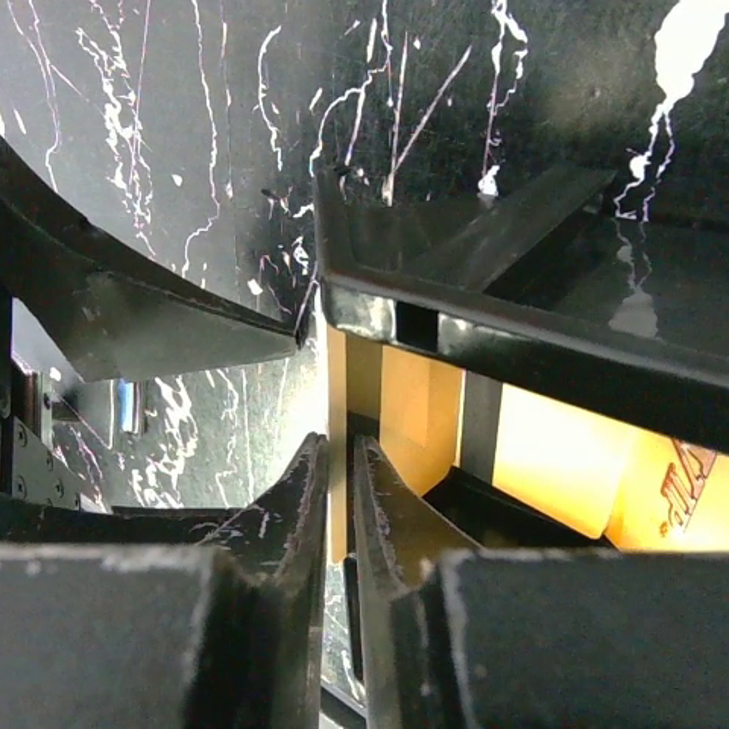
Q: Distance of the thin orange-gold credit card seen at column 337, row 403 from the gripper fingertips? (Unit: cm)
A: 1.9
